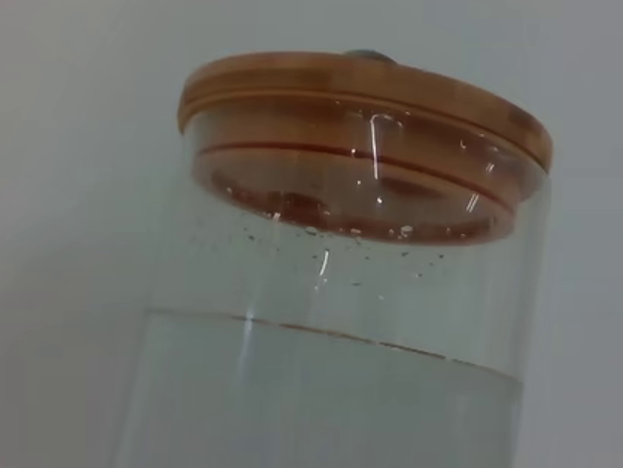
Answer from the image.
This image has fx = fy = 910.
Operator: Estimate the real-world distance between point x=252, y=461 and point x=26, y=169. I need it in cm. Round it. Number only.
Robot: 19
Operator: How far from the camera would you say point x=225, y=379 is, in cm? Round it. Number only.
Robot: 35
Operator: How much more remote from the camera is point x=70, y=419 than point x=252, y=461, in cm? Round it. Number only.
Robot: 10
